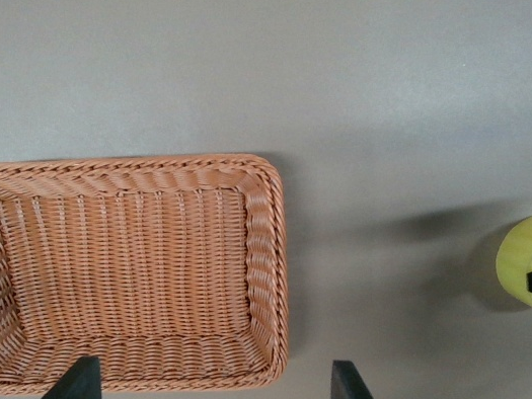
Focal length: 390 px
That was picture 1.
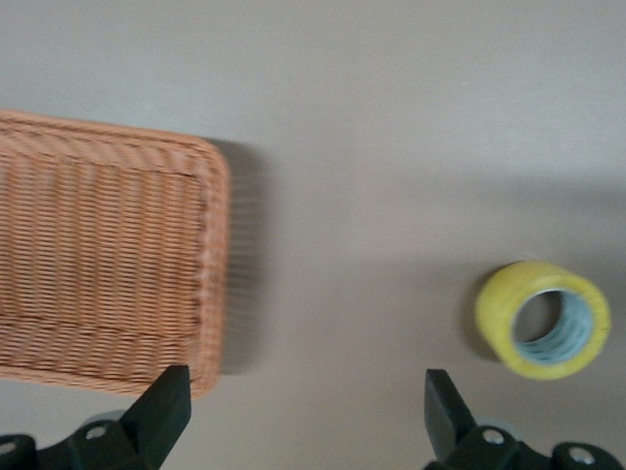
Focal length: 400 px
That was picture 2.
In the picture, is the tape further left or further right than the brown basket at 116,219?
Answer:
right
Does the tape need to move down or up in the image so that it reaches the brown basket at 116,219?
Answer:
up
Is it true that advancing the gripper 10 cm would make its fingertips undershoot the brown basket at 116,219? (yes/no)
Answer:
yes
